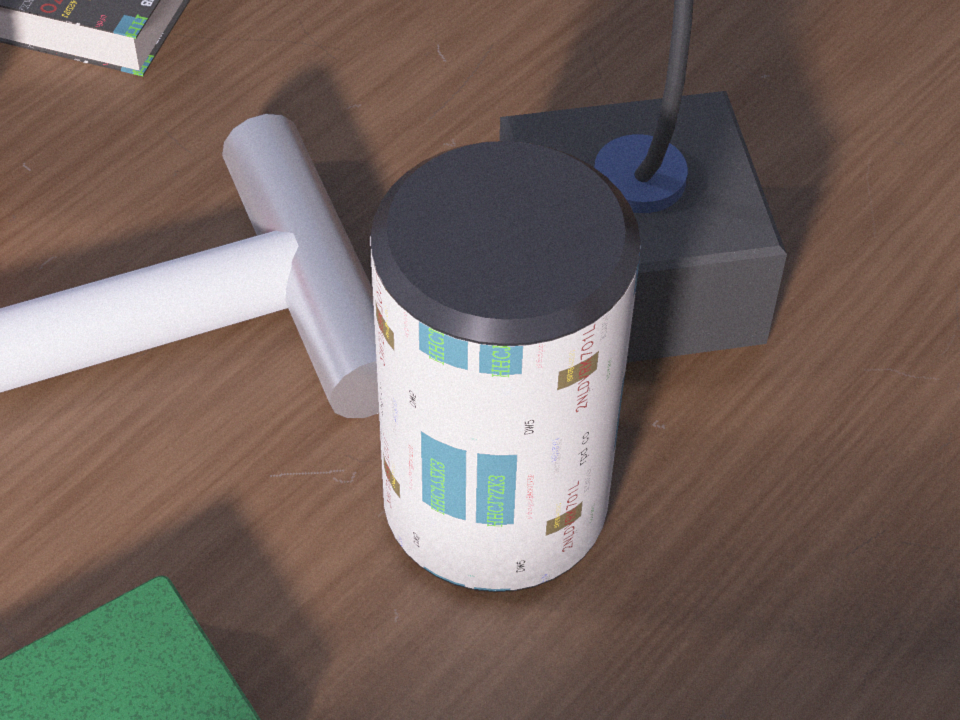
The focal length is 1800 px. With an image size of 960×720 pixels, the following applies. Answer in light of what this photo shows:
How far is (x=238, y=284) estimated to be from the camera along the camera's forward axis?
1.817 feet

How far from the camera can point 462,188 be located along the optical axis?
1.455ft

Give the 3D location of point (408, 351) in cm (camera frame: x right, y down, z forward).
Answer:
(-1.7, -0.2, 43.7)

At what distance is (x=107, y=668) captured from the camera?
1.543 feet

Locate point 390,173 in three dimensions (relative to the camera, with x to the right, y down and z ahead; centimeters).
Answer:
(-3.1, -6.4, 61.4)

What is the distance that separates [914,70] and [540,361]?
0.284m

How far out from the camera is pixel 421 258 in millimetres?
429

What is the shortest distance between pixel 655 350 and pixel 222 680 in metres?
0.176

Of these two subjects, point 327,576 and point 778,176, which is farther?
point 778,176

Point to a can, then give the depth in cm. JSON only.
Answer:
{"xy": [501, 358], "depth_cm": 42.3}

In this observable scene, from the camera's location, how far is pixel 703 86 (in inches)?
25.27

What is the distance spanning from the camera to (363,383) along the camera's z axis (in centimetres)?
53.7

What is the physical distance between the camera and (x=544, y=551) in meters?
0.497

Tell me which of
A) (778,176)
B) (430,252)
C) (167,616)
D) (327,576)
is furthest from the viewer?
(778,176)

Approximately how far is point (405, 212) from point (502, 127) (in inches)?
5.31

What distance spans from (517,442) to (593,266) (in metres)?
0.052

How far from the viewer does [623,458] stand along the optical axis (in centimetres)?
54.3

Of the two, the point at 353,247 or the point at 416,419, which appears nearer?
the point at 416,419
